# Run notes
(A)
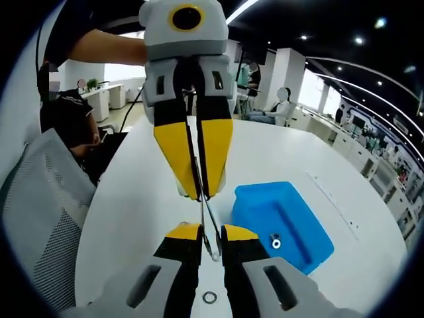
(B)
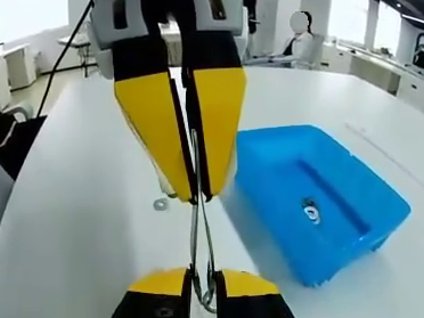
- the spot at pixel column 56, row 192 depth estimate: 9 inches.
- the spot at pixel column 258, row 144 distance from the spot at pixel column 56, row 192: 9 inches.
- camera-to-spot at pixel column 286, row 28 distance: 147 inches.
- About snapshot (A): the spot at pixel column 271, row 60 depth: 134 inches.
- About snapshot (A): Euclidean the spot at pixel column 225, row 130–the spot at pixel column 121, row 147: 15 inches.
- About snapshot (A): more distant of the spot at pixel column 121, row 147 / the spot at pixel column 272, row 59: The spot at pixel column 272, row 59.
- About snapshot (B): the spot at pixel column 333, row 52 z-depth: 111 inches.
